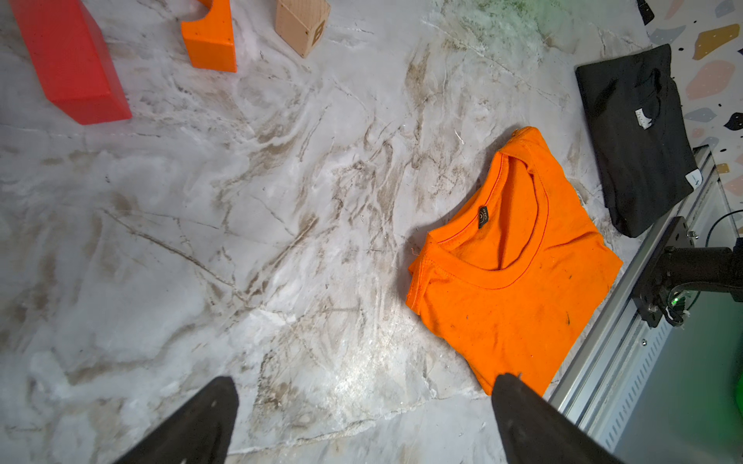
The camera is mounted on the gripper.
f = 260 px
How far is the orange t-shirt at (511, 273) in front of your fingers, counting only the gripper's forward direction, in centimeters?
17.7 centimeters
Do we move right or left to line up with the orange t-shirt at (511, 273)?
right
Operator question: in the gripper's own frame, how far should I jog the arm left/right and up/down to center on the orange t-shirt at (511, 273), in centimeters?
right: 15.8 centimeters, then down: 7.3 centimeters
